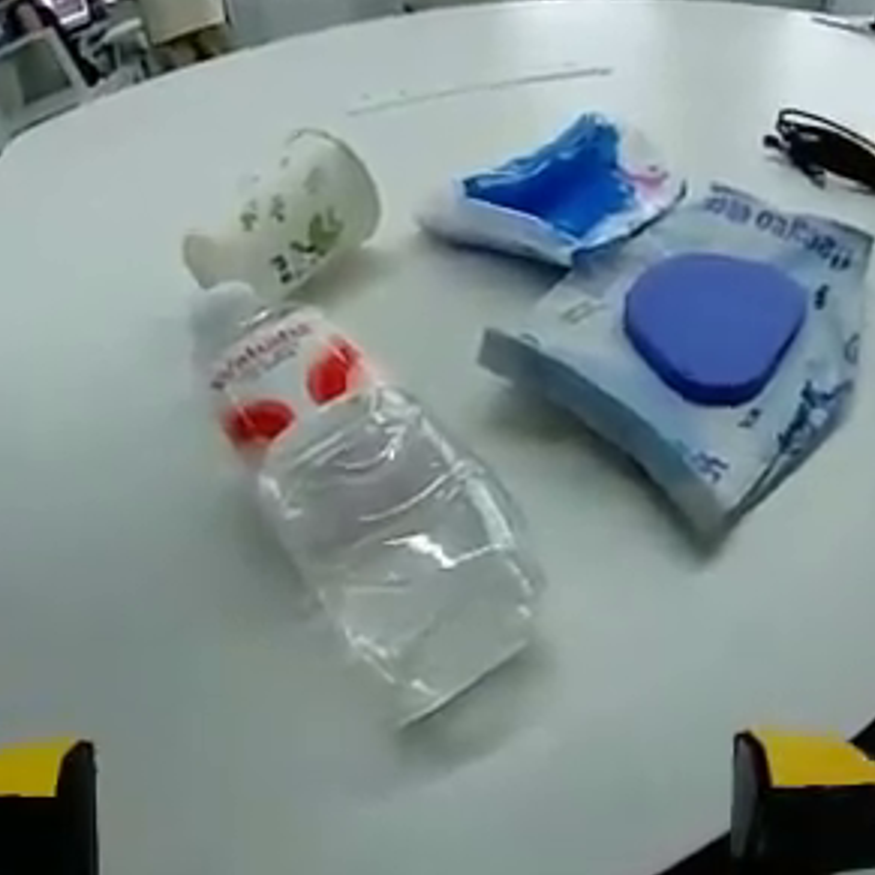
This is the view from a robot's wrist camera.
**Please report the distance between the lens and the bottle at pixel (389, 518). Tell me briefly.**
The camera is 0.157 m from the bottle at pixel (389, 518).

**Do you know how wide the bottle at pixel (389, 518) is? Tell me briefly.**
Approximately 0.051 m.

